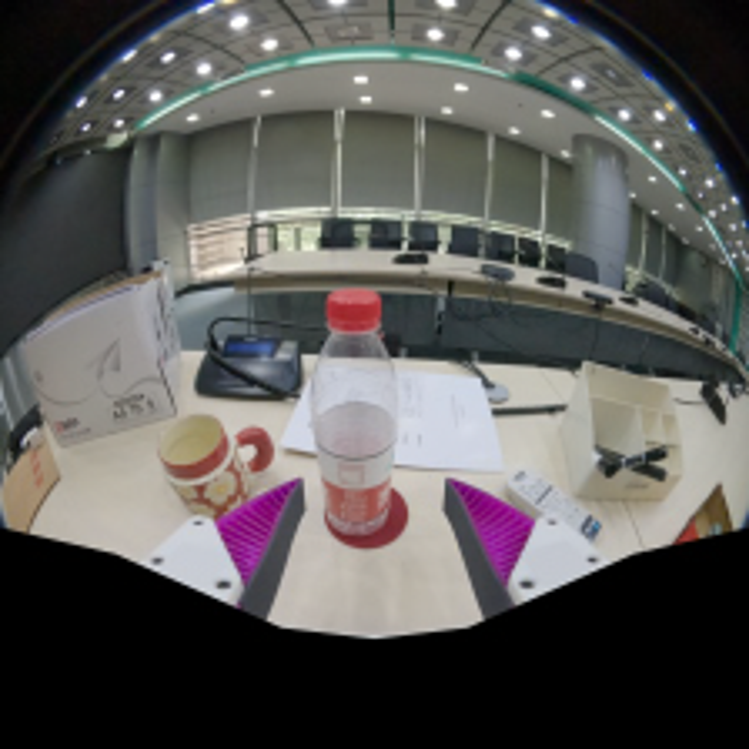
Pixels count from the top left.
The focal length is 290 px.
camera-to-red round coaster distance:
28.6 cm
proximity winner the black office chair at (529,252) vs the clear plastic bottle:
The clear plastic bottle
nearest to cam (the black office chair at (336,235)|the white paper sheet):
The white paper sheet
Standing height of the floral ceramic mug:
9.3 cm
